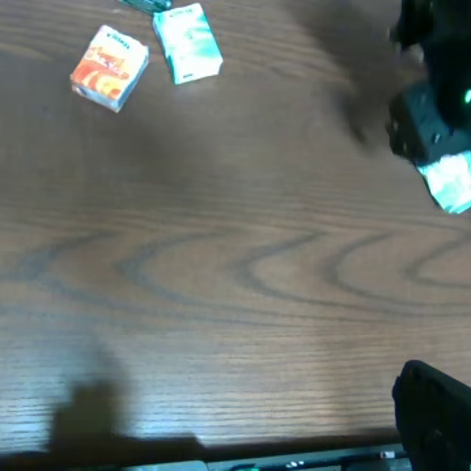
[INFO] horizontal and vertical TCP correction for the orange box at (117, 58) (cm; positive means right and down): [-7, -5]
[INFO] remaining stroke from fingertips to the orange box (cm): 38
